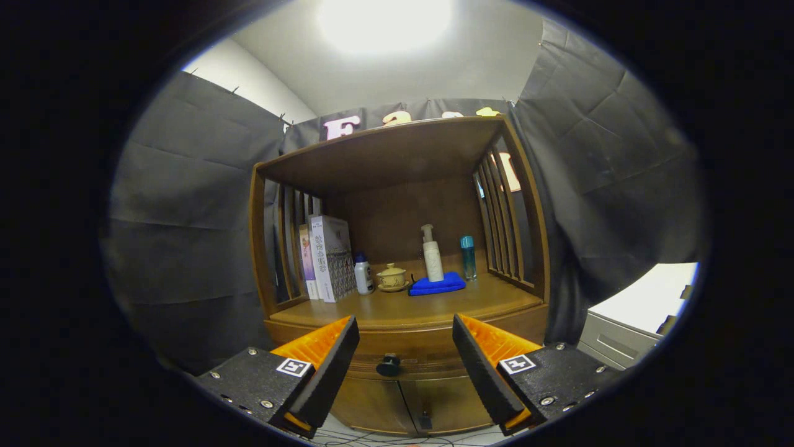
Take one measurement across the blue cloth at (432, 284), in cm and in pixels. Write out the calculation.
Actual size ≈ 13.3 cm
Opposite edges: (408, 290), (461, 279)
Apparent size = sqrt((461 - 408)^2 + (290 - 279)^2) = 54 px
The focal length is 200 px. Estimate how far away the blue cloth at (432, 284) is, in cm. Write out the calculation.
Depth = focal length * actual size / apparent size = 200 * 13.3 / 54 = 49.3 cm
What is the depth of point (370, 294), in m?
0.524
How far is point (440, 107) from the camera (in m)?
1.133
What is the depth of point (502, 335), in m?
0.097
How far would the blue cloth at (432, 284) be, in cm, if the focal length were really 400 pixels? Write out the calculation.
Depth = focal length * actual size / apparent size = 400 * 13.3 / 54 = 98.5 cm
